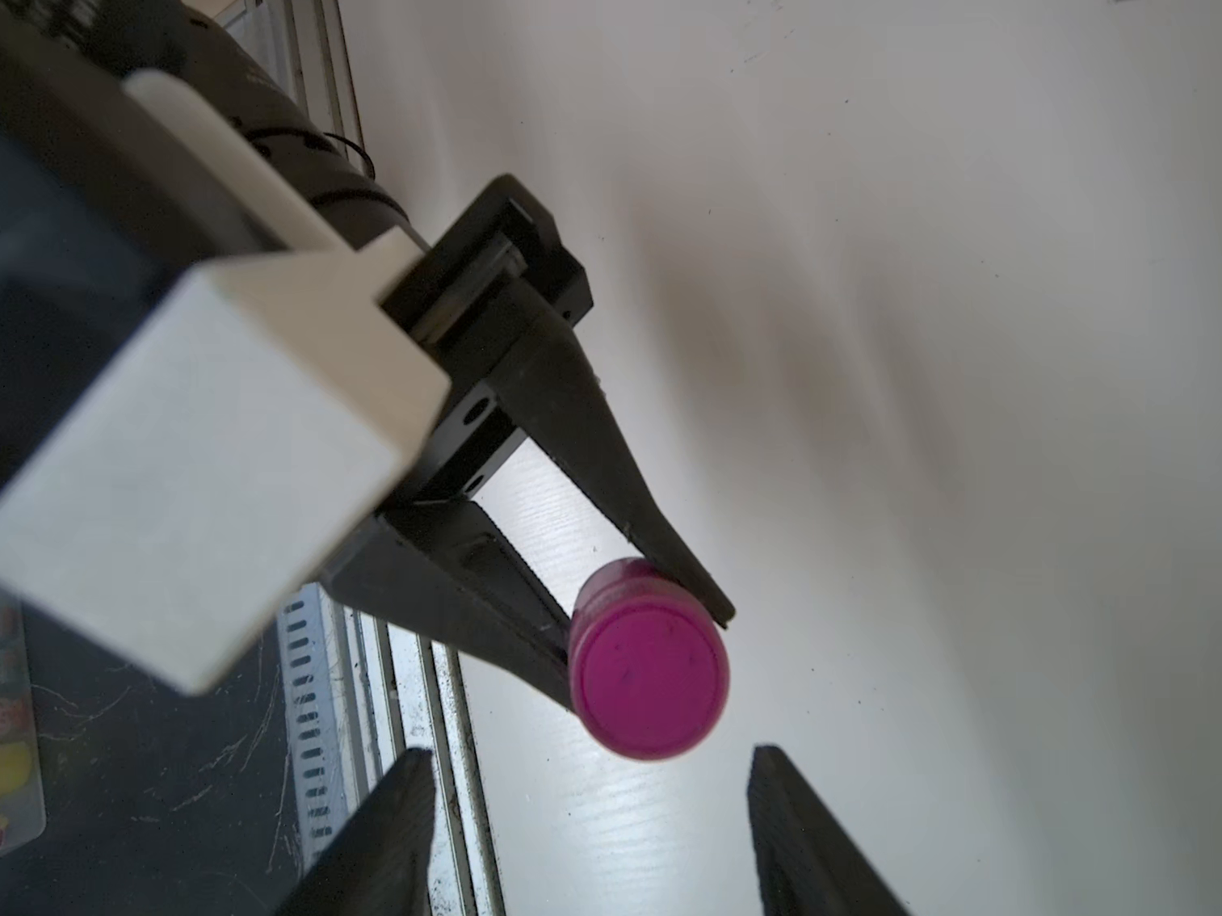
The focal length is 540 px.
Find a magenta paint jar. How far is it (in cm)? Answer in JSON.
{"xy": [606, 585], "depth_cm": 12.9}
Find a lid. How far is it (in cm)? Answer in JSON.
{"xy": [650, 684], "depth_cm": 11.5}
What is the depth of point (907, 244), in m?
0.27
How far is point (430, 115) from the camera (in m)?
0.39
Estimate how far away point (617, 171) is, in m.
0.33
